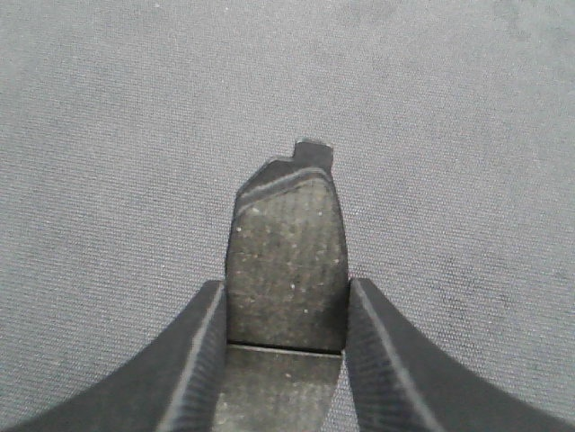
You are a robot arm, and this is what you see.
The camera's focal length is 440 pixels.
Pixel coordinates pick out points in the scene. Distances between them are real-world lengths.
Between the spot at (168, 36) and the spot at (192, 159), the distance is 116 millimeters.
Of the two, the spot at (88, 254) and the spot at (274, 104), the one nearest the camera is the spot at (88, 254).
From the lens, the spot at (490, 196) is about 304 millimeters away.
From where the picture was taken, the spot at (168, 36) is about 357 millimeters away.
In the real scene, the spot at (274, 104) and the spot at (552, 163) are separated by 202 millimeters, point to point.
